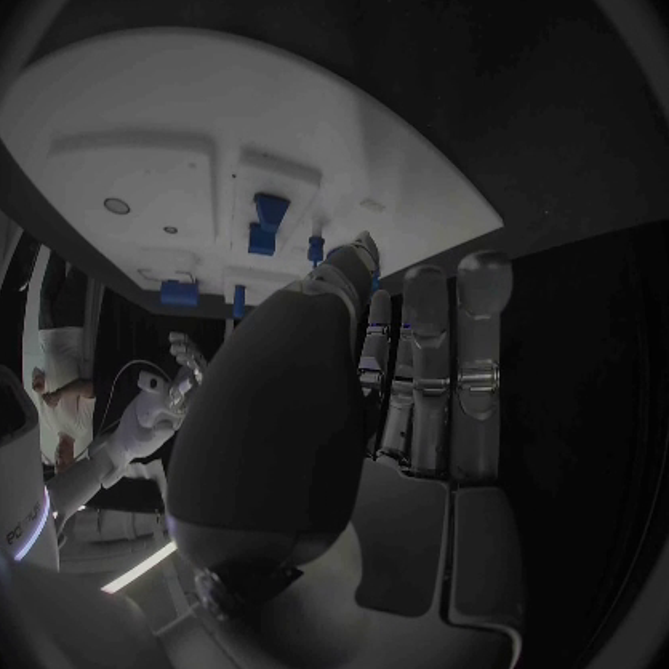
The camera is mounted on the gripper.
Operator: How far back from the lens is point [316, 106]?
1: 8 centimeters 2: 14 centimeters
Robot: 1
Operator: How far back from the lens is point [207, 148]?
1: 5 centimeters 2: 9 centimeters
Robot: 2
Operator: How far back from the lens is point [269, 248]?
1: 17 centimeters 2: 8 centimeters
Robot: 1
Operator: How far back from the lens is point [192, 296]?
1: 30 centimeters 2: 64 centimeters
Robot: 1
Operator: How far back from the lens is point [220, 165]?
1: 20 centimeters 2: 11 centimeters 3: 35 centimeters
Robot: 2
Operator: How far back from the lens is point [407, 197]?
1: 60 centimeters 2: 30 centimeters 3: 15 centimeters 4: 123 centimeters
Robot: 3
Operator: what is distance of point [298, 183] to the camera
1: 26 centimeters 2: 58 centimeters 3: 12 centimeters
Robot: 3
